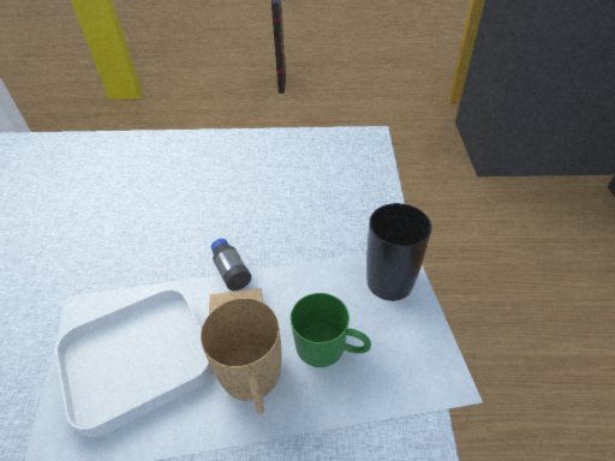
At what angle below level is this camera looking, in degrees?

~46 deg

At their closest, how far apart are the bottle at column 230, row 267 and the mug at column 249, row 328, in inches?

~3.7in

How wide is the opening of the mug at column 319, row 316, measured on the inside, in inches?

~3.0in

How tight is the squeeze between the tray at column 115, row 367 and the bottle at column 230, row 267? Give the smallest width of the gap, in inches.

~2.4in

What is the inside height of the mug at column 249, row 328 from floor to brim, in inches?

~4.2in

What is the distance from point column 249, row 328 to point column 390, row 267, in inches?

~8.5in

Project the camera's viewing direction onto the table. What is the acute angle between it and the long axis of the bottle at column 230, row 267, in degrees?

~27 deg

